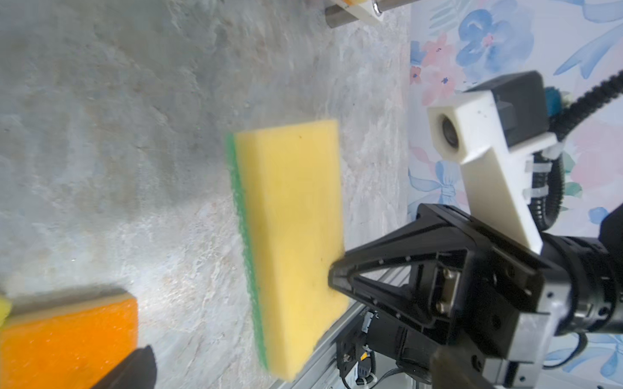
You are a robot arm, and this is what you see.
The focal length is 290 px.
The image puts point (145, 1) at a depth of 8 inches.
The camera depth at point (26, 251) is 6 inches.
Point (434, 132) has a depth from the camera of 7 inches.
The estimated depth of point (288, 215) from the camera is 5 inches.
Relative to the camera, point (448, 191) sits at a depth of 28 inches.
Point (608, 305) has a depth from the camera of 7 inches.
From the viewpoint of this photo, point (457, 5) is 26 inches away.
